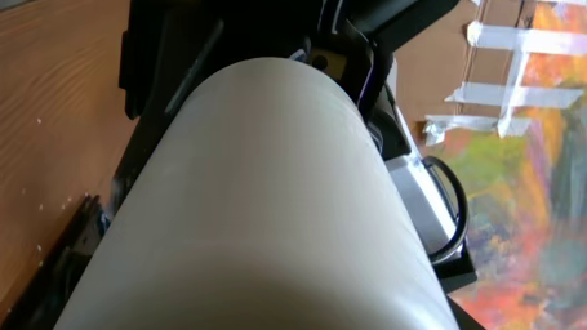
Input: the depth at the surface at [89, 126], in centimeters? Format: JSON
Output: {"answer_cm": 61.3}
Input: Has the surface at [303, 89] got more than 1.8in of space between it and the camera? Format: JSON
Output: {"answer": true}
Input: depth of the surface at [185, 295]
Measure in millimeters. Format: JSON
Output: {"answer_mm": 60}
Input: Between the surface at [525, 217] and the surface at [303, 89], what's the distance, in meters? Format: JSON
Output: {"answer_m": 1.167}
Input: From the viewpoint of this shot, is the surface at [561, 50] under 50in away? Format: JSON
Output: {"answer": true}
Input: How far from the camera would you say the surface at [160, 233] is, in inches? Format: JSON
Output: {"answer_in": 2.8}
